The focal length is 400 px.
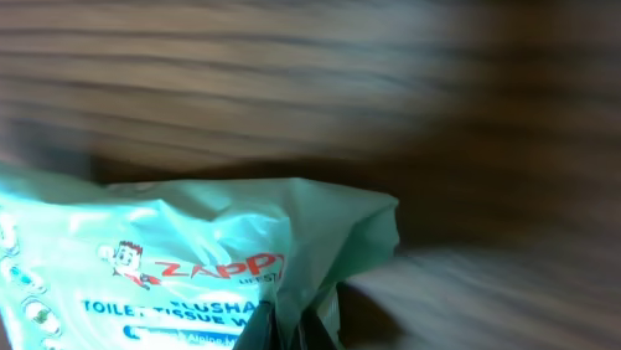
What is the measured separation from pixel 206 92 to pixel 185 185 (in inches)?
0.99

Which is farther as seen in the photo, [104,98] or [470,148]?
[104,98]

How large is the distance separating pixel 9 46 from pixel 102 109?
0.113 feet

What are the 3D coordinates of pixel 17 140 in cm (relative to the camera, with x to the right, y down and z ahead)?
(-9.6, -1.1, 12.5)

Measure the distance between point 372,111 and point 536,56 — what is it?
0.099 ft

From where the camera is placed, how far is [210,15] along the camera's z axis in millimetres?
87

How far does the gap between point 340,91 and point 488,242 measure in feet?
0.150

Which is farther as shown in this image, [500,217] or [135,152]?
[135,152]

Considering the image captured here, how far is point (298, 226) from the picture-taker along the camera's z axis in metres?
0.089

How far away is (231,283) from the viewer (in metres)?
0.094

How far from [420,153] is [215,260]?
52mm

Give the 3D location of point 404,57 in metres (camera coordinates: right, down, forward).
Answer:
(0.018, -0.023, 0.079)

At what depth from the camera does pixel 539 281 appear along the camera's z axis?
0.291 ft

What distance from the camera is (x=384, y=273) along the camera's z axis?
0.101 meters

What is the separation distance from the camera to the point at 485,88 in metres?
0.077

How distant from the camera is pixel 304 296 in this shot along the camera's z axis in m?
0.091

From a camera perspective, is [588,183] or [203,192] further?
[203,192]

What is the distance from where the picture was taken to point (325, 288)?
0.315 ft

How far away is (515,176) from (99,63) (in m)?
0.102

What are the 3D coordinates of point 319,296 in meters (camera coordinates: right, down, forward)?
(0.002, 0.028, 0.094)

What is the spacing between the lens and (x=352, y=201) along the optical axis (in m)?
0.091
